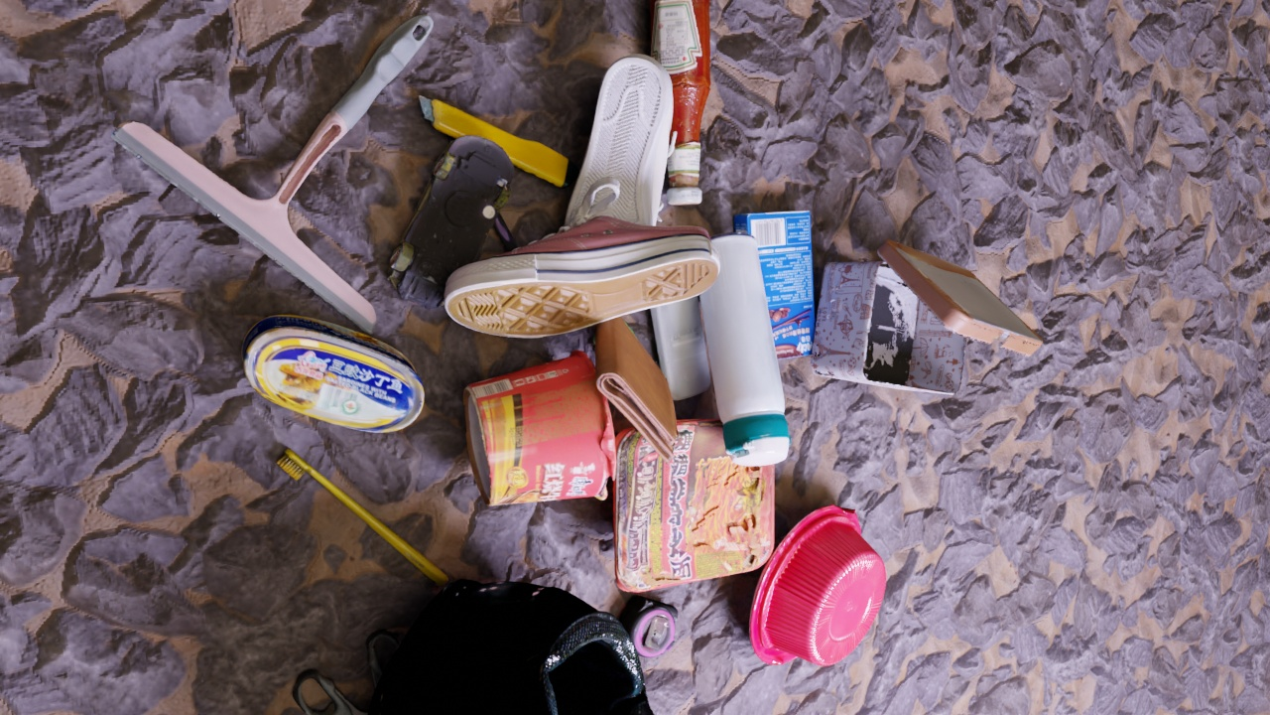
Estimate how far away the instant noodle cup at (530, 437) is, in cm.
81.2
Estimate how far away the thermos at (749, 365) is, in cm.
89.1
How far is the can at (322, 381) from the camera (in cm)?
75.6
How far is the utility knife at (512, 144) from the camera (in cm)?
82.5
